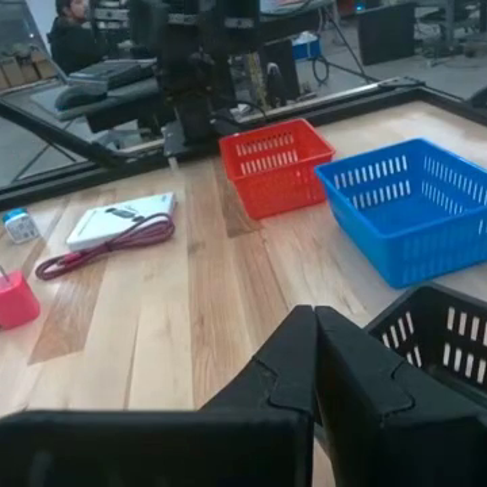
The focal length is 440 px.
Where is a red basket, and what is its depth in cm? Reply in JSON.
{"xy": [272, 154], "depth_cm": 58.6}
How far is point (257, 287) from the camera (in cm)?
37.5
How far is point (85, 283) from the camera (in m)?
0.44
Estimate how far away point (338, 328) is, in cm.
9.0
